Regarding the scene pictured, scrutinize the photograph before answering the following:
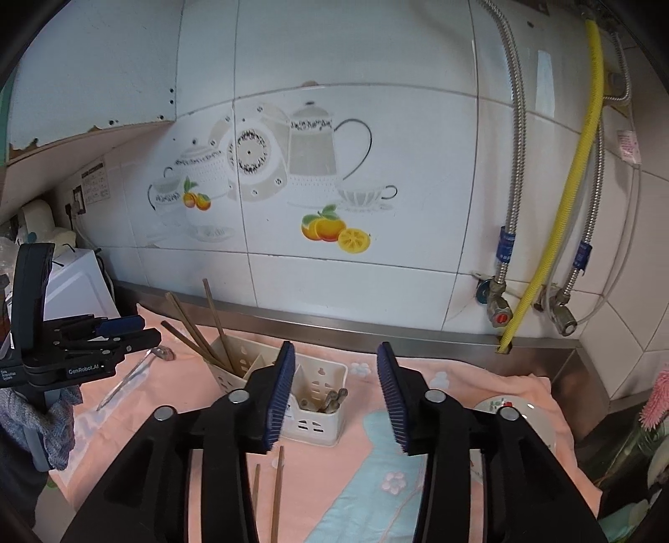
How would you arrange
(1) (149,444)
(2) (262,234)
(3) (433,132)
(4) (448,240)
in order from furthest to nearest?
(2) (262,234) > (4) (448,240) > (3) (433,132) > (1) (149,444)

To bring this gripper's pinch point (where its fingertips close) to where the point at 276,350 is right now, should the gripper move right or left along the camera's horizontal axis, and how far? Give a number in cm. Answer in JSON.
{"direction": "left", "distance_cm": 8.0}

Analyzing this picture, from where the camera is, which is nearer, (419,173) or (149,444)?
(149,444)

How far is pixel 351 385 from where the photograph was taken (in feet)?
1.445

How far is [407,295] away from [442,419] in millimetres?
325

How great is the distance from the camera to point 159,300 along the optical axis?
50.6cm

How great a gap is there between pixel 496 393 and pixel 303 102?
21.59 inches

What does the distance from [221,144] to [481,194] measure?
1.229 feet

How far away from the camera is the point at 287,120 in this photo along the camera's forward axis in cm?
28.7

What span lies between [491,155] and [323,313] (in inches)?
13.98

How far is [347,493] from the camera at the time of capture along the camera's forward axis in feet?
0.887

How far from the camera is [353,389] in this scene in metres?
0.433

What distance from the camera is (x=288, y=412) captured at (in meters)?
0.300

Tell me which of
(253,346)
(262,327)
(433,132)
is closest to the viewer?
(433,132)

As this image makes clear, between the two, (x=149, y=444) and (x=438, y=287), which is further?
(x=438, y=287)

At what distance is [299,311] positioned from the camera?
1.462 feet

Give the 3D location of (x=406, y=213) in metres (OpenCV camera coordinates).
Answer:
(0.095, -0.093, 0.320)

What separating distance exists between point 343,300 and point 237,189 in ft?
0.796

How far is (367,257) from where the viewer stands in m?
0.366

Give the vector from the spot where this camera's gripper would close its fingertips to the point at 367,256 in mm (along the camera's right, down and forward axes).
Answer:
(47, -76, 236)

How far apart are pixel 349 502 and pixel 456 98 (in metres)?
0.542

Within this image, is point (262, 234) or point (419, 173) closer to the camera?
point (419, 173)

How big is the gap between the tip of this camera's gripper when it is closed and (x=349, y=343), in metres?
0.299

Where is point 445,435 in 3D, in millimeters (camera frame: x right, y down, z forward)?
(33, 44, 61)

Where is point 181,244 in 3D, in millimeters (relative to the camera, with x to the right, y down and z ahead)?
(-297, -77, 434)

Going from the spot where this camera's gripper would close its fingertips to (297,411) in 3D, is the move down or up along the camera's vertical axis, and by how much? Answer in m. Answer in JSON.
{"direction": "down", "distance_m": 0.123}

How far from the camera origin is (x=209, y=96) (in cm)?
28.0
